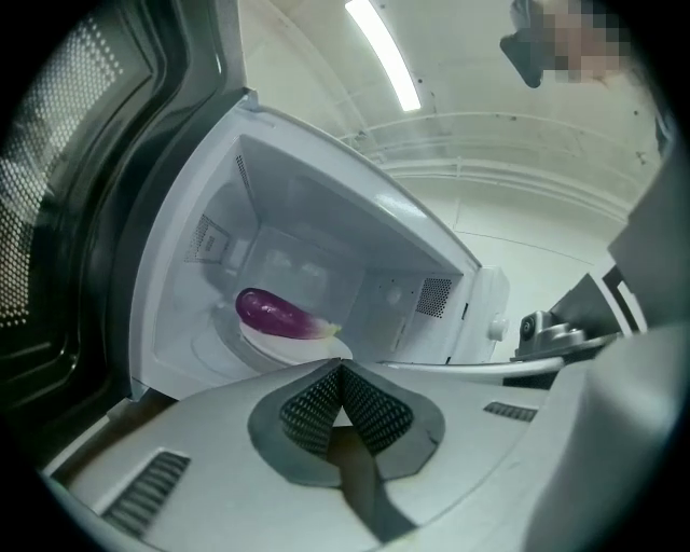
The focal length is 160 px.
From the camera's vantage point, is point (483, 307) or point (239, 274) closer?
point (483, 307)

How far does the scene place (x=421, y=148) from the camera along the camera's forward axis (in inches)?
77.66

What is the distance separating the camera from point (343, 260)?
387mm

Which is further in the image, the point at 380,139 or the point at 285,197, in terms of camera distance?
the point at 380,139

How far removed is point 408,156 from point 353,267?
2.798 m

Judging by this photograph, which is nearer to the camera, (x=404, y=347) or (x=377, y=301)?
(x=404, y=347)

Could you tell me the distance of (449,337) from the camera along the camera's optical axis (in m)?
0.188

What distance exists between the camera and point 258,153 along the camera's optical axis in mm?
101

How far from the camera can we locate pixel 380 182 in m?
0.127

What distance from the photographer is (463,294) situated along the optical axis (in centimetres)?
19.1

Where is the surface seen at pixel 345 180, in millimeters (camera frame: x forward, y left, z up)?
(116, 0, 74)

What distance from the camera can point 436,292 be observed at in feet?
0.714

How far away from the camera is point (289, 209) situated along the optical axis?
208 mm

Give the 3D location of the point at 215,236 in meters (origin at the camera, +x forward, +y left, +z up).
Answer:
(0.184, 0.178, 0.054)

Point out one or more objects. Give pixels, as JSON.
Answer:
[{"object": "purple eggplant", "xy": [278, 314]}]

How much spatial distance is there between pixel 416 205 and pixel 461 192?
8.677ft

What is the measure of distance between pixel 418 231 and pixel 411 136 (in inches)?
114.14

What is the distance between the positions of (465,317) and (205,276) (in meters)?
0.375
